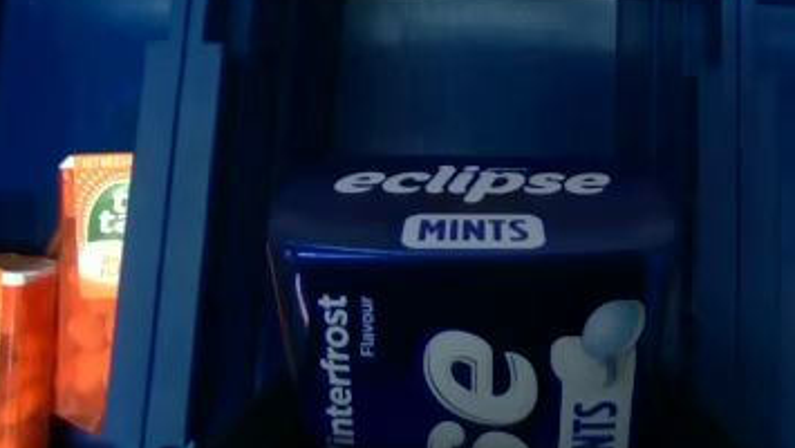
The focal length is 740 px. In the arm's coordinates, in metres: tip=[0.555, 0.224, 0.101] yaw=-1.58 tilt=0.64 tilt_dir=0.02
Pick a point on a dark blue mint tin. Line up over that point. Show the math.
Dark blue mint tin: pixel (473, 334)
Where the gripper would land: (493, 353)
Offset right in the image: about -0.001 m
Offset up in the image: about 0.007 m
Image right, in the arm's axes = (cos(yaw), sin(yaw)) = (cos(-1.58), sin(-1.58)) = (-0.009, -1.000)
Image up, in the arm's axes = (-sin(yaw), cos(yaw)) = (1.000, -0.009)
Move = offset right * image right + offset up * image up = -0.001 * (-0.009, -1.000) + 0.007 * (1.000, -0.009) = (0.007, 0.001) m
Target = tip + move = (0.555, 0.224) + (0.007, 0.001) = (0.562, 0.225) m
Distance to move = sqrt(0.007^2 + 0.001^2) = 0.007 m
Lined up before the move (within 0.02 m)? 0.007 < 0.02, so yes
